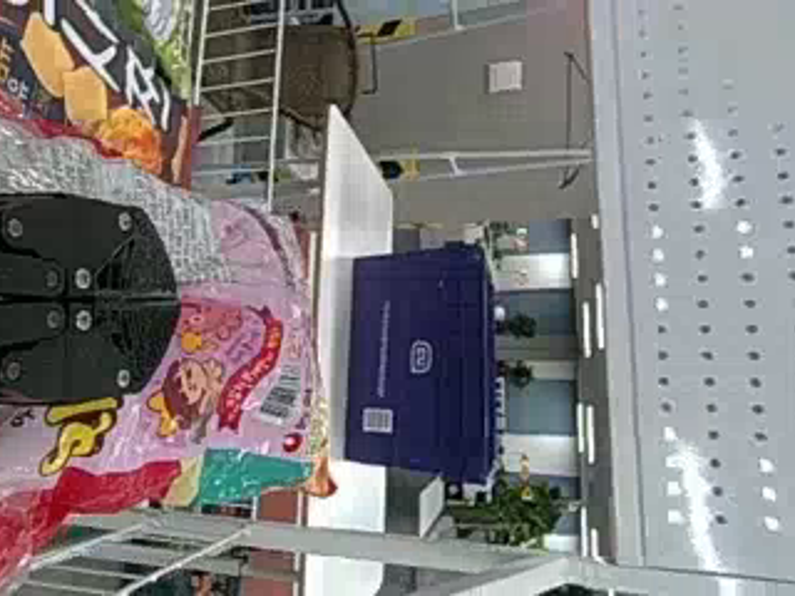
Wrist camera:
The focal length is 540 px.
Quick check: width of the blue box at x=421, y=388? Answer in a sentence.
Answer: The true width of the blue box at x=421, y=388 is 1.1 feet.
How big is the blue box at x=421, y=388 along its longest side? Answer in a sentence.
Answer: The longest visible dimension of the blue box at x=421, y=388 is 1.6 feet.
